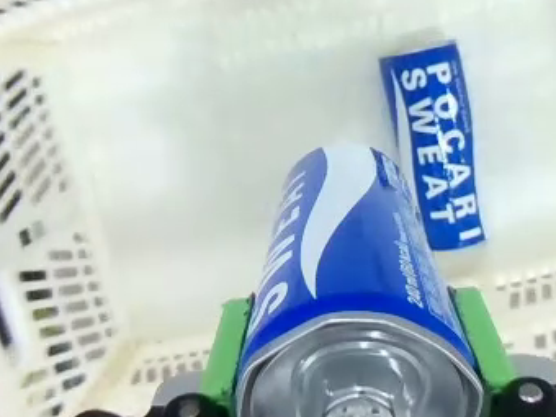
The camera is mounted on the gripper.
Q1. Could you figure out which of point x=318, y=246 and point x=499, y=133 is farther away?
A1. point x=499, y=133

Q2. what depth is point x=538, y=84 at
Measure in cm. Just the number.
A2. 37.7

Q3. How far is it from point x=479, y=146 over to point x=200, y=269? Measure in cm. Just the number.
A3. 21.8

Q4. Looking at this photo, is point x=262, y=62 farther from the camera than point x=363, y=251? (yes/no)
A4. yes

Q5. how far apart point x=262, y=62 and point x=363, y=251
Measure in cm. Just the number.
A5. 28.1

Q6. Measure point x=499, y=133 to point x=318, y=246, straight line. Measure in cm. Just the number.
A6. 29.5

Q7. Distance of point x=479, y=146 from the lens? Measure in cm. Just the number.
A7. 39.1

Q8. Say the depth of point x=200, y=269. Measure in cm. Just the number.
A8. 42.9

